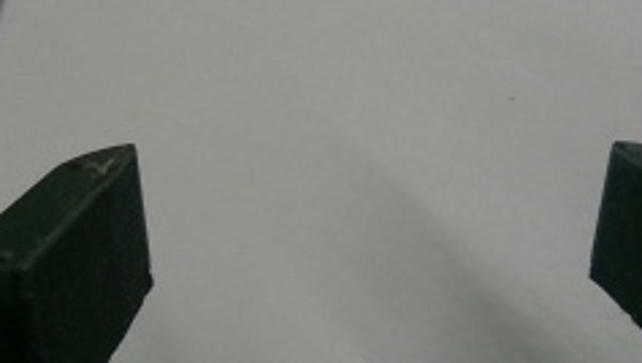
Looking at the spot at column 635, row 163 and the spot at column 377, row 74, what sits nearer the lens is the spot at column 635, row 163.
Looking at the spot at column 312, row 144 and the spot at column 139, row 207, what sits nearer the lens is the spot at column 139, row 207.
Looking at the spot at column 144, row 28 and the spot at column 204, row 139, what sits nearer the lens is the spot at column 204, row 139.
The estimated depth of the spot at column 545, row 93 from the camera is 7 inches.
